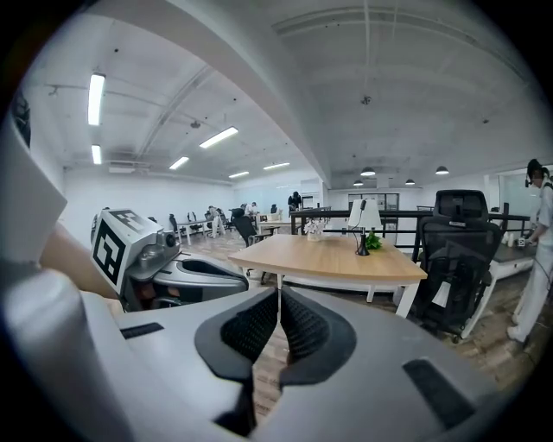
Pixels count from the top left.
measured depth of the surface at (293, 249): 109 cm
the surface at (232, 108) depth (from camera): 270 cm
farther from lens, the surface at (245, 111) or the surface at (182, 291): the surface at (245, 111)
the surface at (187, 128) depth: 313 cm
